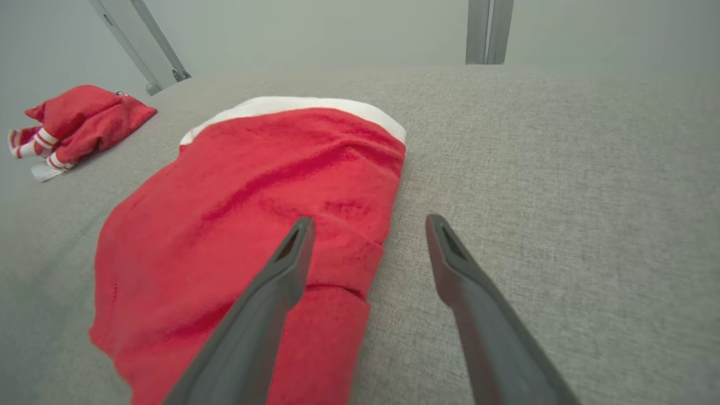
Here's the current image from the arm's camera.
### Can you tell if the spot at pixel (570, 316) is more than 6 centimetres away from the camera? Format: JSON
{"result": true}

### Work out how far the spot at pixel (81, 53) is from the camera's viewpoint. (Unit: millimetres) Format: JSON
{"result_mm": 755}

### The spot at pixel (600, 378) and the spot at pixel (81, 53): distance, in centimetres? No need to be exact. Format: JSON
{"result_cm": 121}

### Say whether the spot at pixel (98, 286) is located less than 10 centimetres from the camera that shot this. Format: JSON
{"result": false}

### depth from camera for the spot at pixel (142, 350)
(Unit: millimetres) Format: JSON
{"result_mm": 114}

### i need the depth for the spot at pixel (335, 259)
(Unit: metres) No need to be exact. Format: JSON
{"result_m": 0.12}

